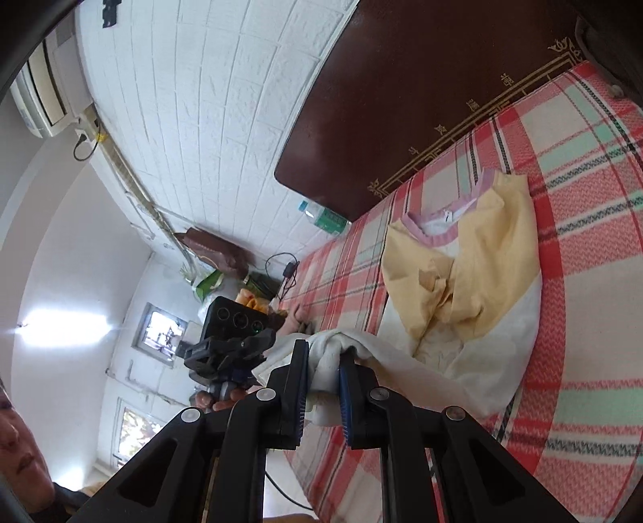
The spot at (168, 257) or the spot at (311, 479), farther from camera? My answer is the spot at (168, 257).
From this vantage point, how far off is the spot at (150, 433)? Roughly 74.8 inches from the viewpoint.
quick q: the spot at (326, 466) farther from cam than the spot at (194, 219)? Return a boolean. false
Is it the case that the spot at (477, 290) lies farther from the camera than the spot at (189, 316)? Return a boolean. false
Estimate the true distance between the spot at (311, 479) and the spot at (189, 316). 96.2 inches or so.
